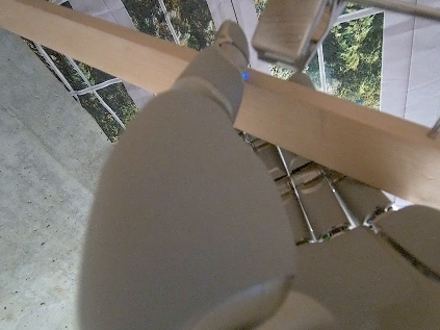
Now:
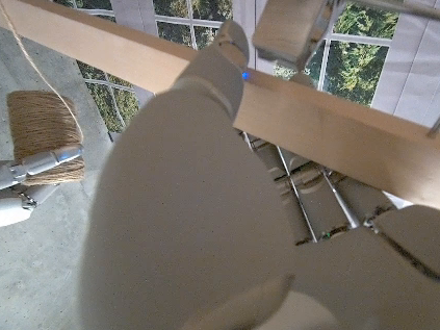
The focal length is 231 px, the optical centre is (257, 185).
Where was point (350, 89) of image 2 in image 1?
[354, 68]
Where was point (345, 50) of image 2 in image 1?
[338, 32]
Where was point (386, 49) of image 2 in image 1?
[381, 15]
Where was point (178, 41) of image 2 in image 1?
hidden
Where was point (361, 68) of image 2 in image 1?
[360, 43]
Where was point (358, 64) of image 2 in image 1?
[355, 40]
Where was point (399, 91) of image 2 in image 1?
[409, 51]
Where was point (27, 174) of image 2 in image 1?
hidden
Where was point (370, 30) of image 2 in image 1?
[359, 3]
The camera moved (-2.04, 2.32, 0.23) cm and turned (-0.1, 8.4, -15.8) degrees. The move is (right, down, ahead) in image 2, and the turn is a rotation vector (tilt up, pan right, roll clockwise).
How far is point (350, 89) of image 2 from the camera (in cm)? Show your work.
Same point in image 1: (354, 68)
Lens distortion: small, but non-square pixels can throw off triangulation
Estimated depth ~ 51.4 cm
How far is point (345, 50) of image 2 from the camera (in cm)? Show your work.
Same point in image 1: (338, 32)
Lens distortion: small, but non-square pixels can throw off triangulation
Estimated depth ~ 47.8 cm
